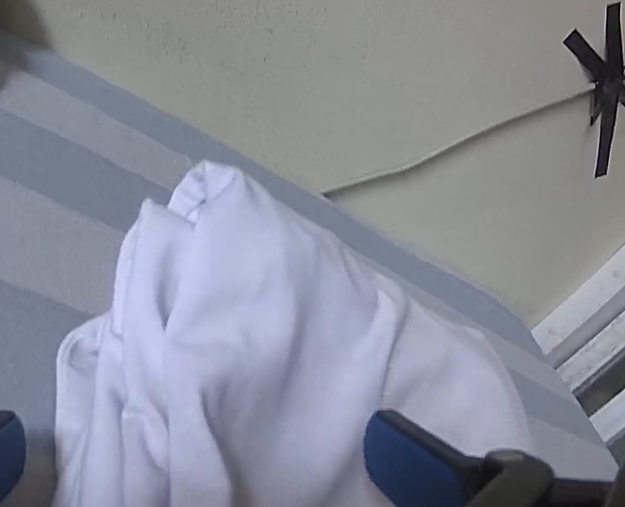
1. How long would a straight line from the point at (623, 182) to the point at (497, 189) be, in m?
Around 0.183 m, point to point.
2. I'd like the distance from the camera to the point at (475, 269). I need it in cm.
65.6 cm.
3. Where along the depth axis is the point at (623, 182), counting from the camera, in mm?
About 645 mm.
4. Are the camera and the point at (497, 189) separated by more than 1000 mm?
no
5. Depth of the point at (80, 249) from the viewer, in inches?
It's roughly 9.2 in from the lens.
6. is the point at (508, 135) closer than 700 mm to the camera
yes
